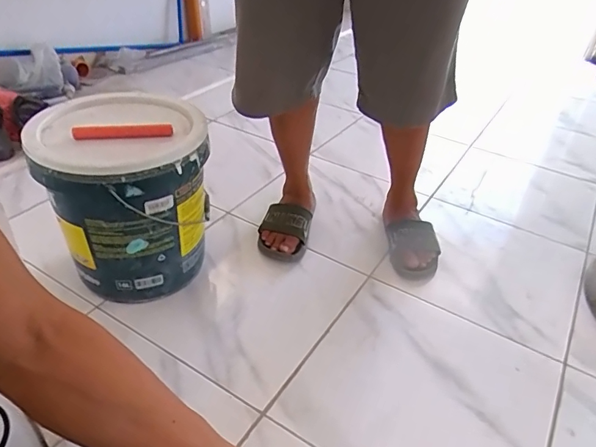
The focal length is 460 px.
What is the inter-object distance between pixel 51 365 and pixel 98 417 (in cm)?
6.2

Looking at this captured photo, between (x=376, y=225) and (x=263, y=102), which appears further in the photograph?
(x=376, y=225)

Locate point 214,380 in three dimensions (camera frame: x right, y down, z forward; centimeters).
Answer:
(-14.4, 27.0, 79.1)

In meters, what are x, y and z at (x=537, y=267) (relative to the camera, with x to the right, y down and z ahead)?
(0.564, 0.104, 1.086)

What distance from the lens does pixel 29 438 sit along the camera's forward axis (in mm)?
656

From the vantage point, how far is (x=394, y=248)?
1082 mm

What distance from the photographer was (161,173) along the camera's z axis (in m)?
0.763

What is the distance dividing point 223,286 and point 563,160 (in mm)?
1221

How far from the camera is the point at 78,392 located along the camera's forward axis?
0.381 metres

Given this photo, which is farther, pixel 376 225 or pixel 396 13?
pixel 376 225

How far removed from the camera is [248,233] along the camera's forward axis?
1.143m

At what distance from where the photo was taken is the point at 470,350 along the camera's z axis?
0.879m

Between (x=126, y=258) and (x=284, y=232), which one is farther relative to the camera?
(x=284, y=232)

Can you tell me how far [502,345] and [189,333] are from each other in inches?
23.76

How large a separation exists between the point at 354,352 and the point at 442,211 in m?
0.567

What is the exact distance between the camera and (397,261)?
1052 millimetres

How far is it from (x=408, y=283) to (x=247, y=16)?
2.066 ft

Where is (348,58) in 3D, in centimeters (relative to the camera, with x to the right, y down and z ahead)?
(22.4, -72.3, 202.6)

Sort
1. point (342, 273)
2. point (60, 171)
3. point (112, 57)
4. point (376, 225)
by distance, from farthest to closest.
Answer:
point (112, 57) → point (376, 225) → point (342, 273) → point (60, 171)

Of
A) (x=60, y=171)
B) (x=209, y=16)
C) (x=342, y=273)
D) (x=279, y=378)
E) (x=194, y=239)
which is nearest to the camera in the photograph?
(x=60, y=171)

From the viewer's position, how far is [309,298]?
38.29 inches

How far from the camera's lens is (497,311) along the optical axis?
95.8 cm

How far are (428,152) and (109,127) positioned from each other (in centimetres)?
103.9
